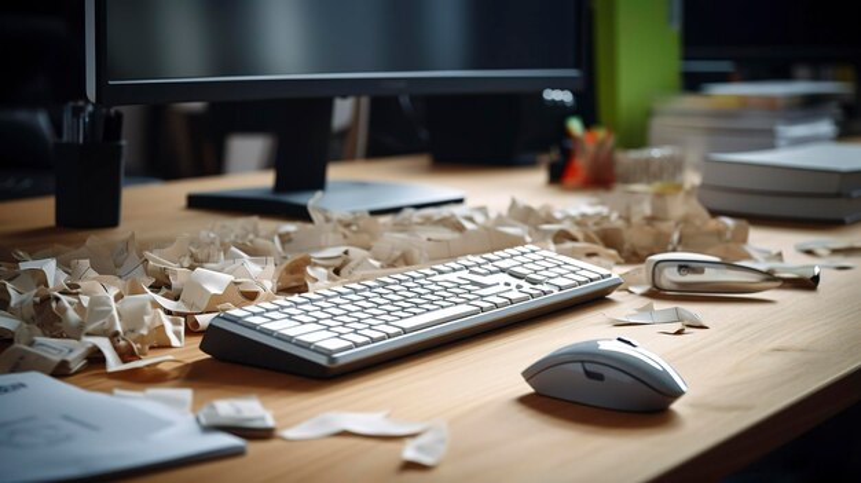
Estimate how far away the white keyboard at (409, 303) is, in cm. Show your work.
Endpoints: (210, 356), (605, 269)
Physical size: about 28.1 cm
Apparent size = sqrt((605 - 210)^2 + (356 - 269)^2) = 404 px
Focal length: about 1150 px
Distance from the camera = focal length * physical size / apparent size = 1150 * 28.1 / 404 = 80.0 cm
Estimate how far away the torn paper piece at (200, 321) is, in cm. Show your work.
Endpoints: (187, 318), (216, 315)
Physical size: about 2.1 cm
Apparent size = sqrt((216 - 187)^2 + (318 - 315)^2) = 29 px
Distance from the camera = focal length * physical size / apparent size = 1150 * 2.1 / 29 = 83.3 cm
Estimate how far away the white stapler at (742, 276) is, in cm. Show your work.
Endpoints: (645, 272), (820, 272)
Physical size: about 14.9 cm
Apparent size = 820 - 645 = 175 px
Distance from the camera = focal length * physical size / apparent size = 1150 * 14.9 / 175 = 97.9 cm
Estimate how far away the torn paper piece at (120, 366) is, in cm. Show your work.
Endpoints: (82, 336), (171, 360)
Physical size: about 5.9 cm
Apparent size = sqrt((171 - 82)^2 + (360 - 336)^2) = 92 px
Distance from the camera = focal length * physical size / apparent size = 1150 * 5.9 / 92 = 73.8 cm
